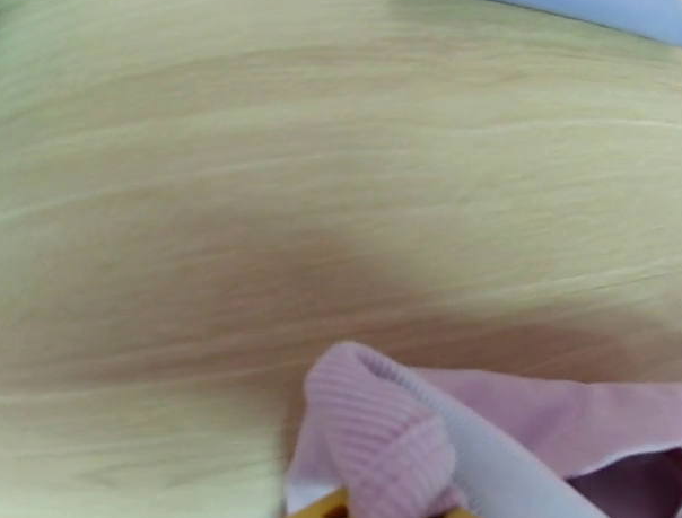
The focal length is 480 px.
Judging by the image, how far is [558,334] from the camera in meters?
0.20

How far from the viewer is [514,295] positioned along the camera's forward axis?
0.669ft

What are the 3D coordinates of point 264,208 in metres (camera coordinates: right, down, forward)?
(-0.033, -0.022, 0.202)

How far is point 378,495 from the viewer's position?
72mm

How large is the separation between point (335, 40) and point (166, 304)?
0.492ft

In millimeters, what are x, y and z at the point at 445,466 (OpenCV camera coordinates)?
(18, 38, 79)

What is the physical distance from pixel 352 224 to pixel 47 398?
16.3 centimetres

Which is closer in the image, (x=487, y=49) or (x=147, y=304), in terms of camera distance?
(x=147, y=304)

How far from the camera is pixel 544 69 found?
0.757ft

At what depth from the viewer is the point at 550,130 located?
0.22m

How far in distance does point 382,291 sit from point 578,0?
0.684 feet

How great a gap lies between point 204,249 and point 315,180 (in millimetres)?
57

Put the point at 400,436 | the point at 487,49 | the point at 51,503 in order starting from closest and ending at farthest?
1. the point at 400,436
2. the point at 51,503
3. the point at 487,49

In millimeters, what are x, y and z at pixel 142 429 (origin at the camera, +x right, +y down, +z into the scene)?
(-86, 71, 179)

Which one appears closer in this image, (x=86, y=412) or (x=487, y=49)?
(x=86, y=412)

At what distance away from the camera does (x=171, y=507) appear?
173 millimetres

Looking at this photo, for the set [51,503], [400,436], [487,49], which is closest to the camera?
[400,436]

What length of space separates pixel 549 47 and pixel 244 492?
0.914ft

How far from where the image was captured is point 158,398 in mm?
182

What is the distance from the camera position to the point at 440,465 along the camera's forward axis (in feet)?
0.26

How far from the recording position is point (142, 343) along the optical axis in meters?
0.19

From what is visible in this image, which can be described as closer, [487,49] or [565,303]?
[565,303]

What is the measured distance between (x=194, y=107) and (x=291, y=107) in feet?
0.15
